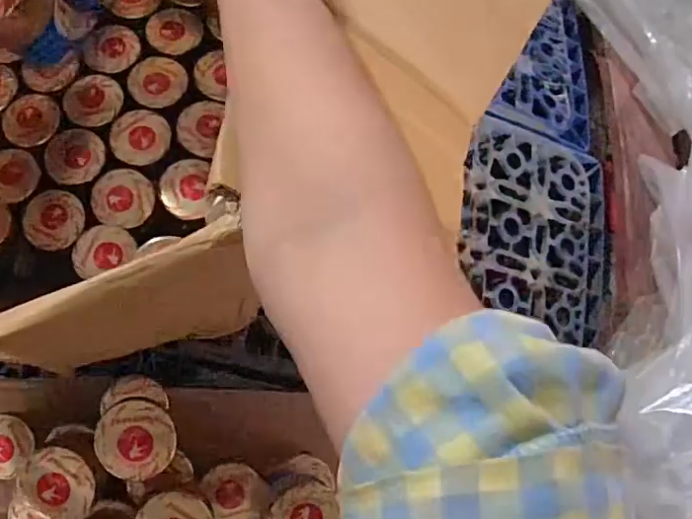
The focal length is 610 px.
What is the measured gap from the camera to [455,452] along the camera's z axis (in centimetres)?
12.5

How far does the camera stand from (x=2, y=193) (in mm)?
403

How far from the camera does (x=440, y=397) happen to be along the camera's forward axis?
0.433ft

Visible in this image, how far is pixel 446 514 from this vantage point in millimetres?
119

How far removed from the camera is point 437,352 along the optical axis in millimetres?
135

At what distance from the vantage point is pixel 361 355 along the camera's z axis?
152mm
